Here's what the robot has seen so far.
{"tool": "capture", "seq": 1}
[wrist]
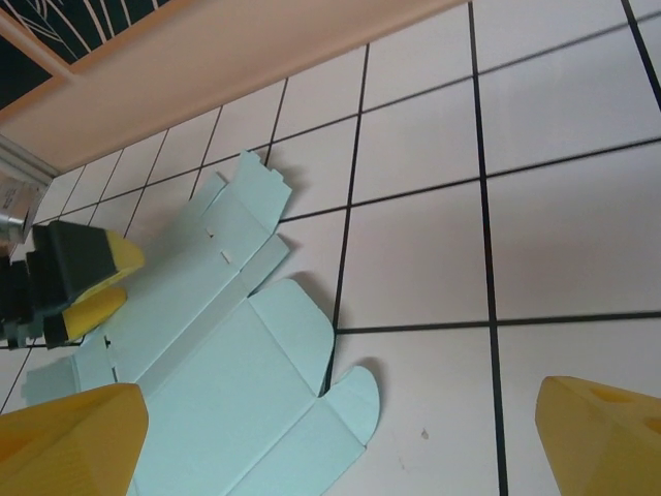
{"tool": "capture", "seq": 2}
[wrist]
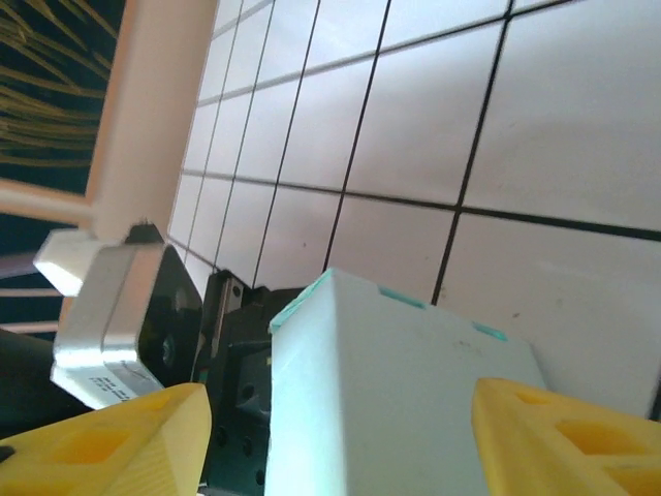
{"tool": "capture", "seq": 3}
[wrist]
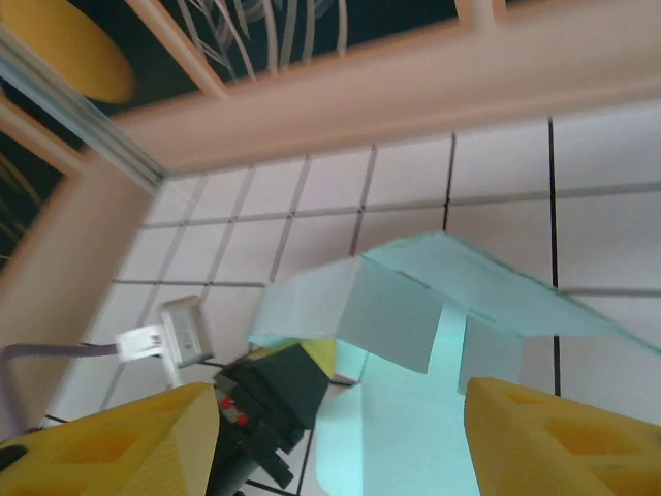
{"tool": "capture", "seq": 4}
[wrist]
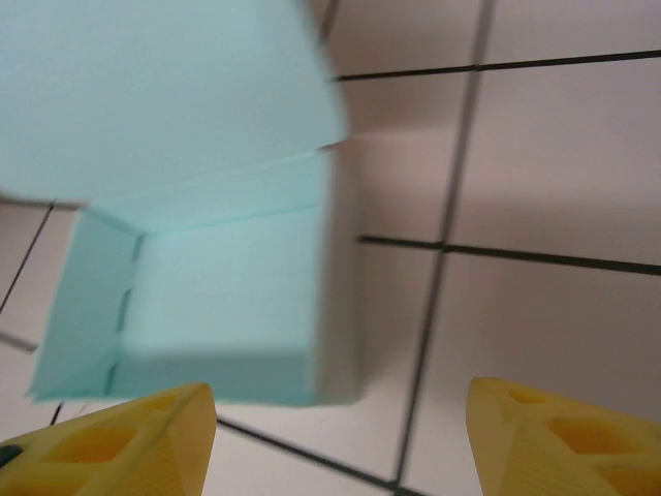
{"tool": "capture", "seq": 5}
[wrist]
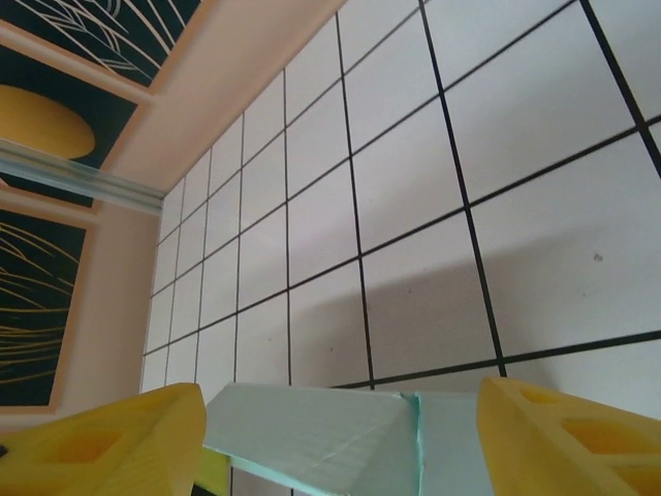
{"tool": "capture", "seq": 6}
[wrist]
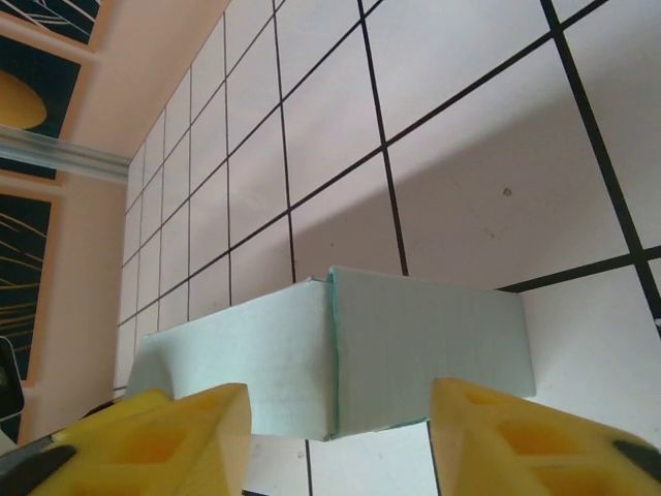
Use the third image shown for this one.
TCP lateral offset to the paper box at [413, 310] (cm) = right 3
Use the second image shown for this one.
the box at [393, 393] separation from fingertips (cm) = 2
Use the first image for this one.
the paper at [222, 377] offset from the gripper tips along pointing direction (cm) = 16
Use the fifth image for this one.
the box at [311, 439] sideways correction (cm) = left 1
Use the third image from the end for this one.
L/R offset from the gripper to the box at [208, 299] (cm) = left 7
